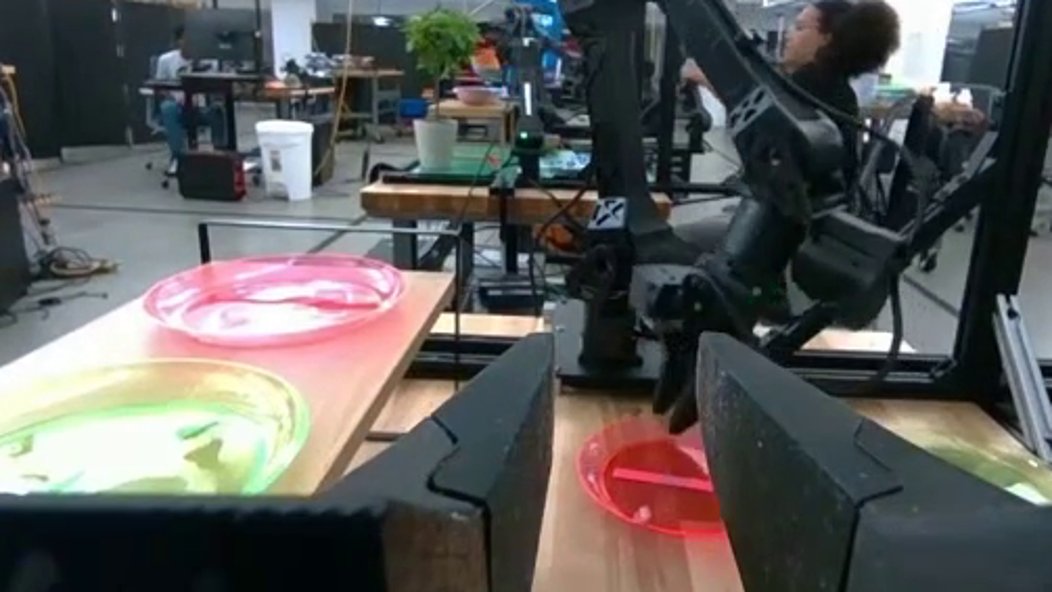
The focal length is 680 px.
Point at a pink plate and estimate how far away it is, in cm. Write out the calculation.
Position in the image: (256, 302)
Edges: (145, 301), (396, 301)
Size in the image = 396 - 145 = 251 px
Physical size: about 15.4 cm
Distance = focal length * physical size / size in the image = 680 * 15.4 / 251 = 41.7 cm
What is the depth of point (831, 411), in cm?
7.6
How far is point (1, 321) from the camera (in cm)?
282.8
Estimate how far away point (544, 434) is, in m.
0.09
